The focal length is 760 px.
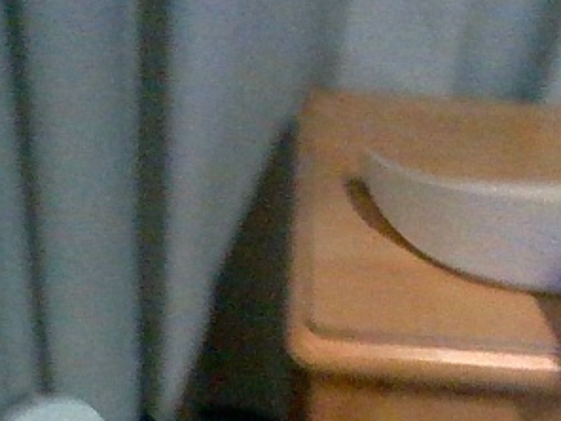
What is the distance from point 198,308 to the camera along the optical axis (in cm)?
79.1

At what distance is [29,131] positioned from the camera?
2.373 ft

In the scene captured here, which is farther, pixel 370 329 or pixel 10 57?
pixel 10 57

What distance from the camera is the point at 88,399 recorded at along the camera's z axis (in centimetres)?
86.6

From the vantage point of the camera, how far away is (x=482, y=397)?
16.23 inches

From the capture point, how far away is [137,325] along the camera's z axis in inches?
33.97

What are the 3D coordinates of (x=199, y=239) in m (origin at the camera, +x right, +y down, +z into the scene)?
(-0.081, 0.030, 0.755)

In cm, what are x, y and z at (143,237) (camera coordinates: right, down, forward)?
(-14.9, 3.0, 81.4)

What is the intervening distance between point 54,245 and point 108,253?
5.7 centimetres

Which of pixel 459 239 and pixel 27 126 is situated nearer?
pixel 459 239

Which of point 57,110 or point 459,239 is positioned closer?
point 459,239

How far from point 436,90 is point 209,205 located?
24.8 centimetres

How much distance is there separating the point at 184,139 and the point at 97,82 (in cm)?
9.7

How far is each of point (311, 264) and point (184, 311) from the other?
1.190ft

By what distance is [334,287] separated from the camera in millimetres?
433

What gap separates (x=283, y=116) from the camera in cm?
75.0

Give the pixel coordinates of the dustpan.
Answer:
(529, 220)

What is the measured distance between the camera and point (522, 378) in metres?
0.390
